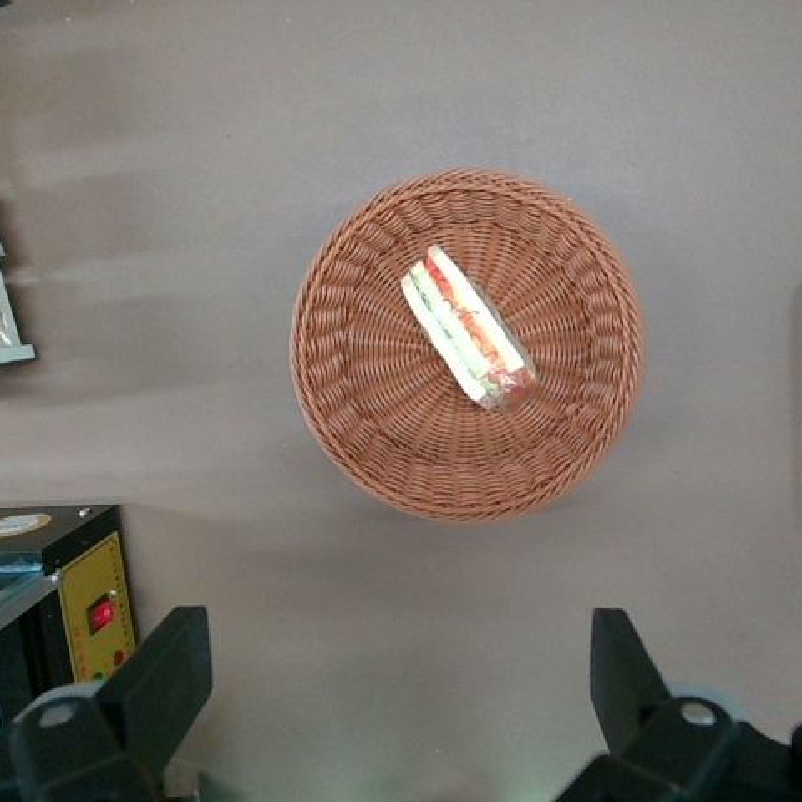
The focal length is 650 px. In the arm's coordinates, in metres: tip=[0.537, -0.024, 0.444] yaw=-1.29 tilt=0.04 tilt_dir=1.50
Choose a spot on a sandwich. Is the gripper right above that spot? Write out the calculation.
Sandwich: pixel (466, 328)
Where the gripper would land: (455, 394)
Offset right in the image: about 0.012 m
Offset up in the image: about 0.063 m
Image right, in the arm's axes = (cos(yaw), sin(yaw)) = (cos(-1.29), sin(-1.29)) = (0.277, -0.961)
Image up, in the arm's axes = (-sin(yaw), cos(yaw)) = (0.961, 0.277)
Move = offset right * image right + offset up * image up = 0.012 * (0.277, -0.961) + 0.063 * (0.961, 0.277) = (0.064, 0.006) m
New position = tip + move = (0.537, -0.024) + (0.064, 0.006) = (0.601, -0.018) m
Distance to move = sqrt(0.064^2 + 0.006^2) = 0.064 m
Lined up (within 0.02 m)? 0.064 >= 0.02, so no
